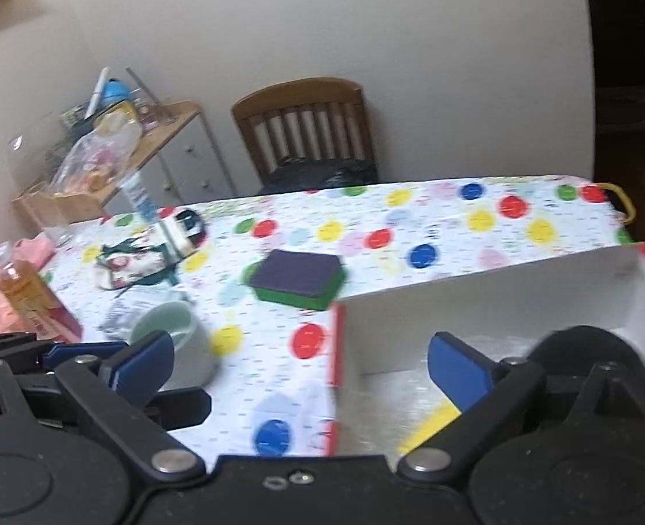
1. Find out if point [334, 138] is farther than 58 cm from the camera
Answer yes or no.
Yes
